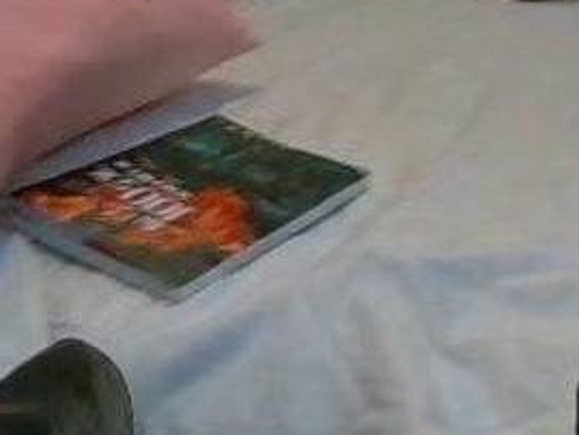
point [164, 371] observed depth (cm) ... 43.8
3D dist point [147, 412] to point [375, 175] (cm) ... 27.1
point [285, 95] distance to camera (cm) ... 79.5
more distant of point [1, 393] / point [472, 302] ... point [472, 302]
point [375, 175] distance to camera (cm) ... 63.1
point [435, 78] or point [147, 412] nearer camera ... point [147, 412]
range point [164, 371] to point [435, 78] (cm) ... 52.7
